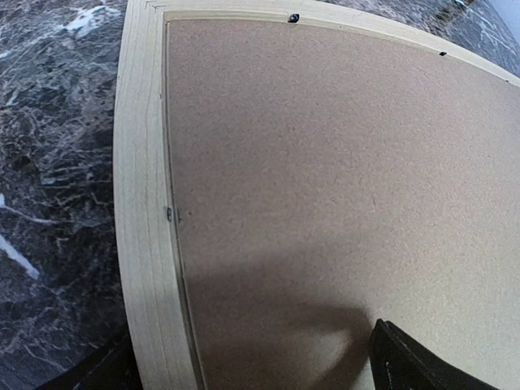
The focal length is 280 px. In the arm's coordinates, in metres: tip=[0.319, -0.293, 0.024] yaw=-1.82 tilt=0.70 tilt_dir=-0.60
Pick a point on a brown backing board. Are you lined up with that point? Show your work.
Brown backing board: at (345, 162)
Where the gripper would land if lowered vertically: (258, 342)
Error right in the image ≈ 0.042 m
Error up in the image ≈ 0.074 m
Image right, in the arm's axes = (cos(yaw), sin(yaw)) = (cos(-1.82), sin(-1.82)) = (-0.247, -0.969)
Image up, in the arm's axes = (-sin(yaw), cos(yaw)) = (0.969, -0.247)
Move = error right × image right + error up × image up = 0.042 × (-0.247, -0.969) + 0.074 × (0.969, -0.247) = (0.061, -0.059) m
Target = tip + move = (0.319, -0.293) + (0.061, -0.059) = (0.380, -0.352) m
Distance to move = √(0.061² + (-0.059)²) = 0.085 m
Lined up (within 0.02 m)? 0.085 ≥ 0.02, so no
